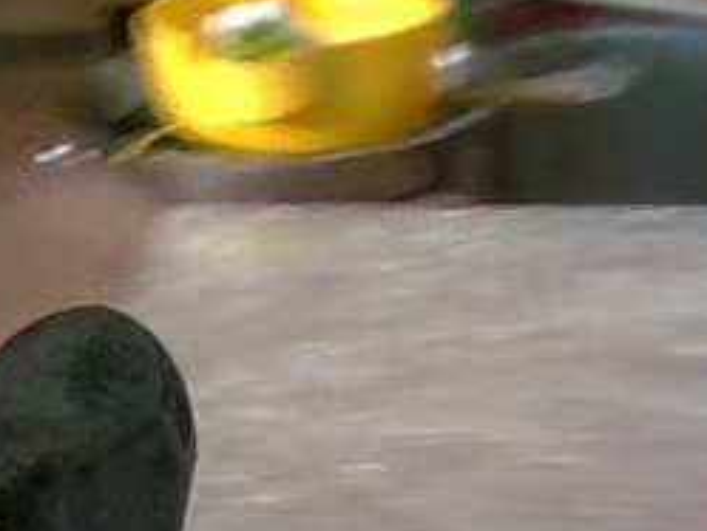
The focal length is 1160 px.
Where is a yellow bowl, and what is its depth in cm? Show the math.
Location: (362, 86)
Edges: (147, 75), (446, 42)
Apparent size = sqrt((446 - 147)^2 + (75 - 42)^2) = 301 px
Real size: about 10.9 cm
Depth = focal length * real size / apparent size = 1160 * 10.9 / 301 = 42.0 cm
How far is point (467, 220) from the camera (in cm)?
36.1
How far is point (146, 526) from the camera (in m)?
0.089
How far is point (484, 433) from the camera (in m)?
0.268
